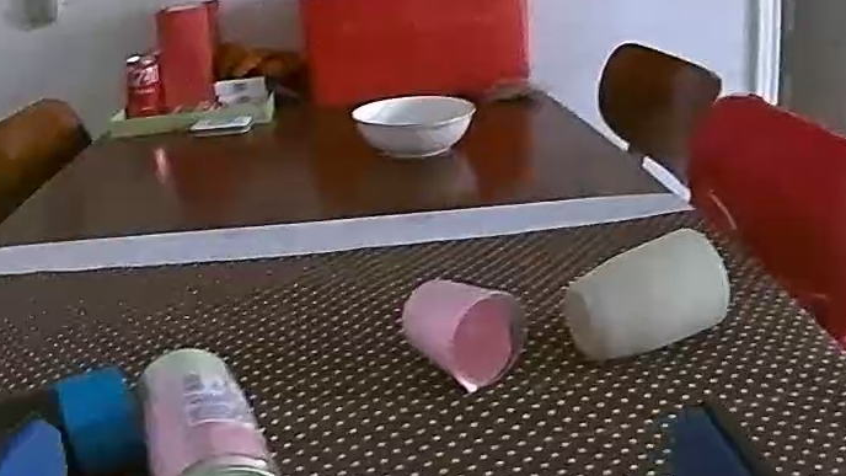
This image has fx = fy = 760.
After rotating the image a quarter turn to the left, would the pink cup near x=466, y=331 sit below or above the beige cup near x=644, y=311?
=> below
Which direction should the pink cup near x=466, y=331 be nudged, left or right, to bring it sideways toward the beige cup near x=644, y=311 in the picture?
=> right
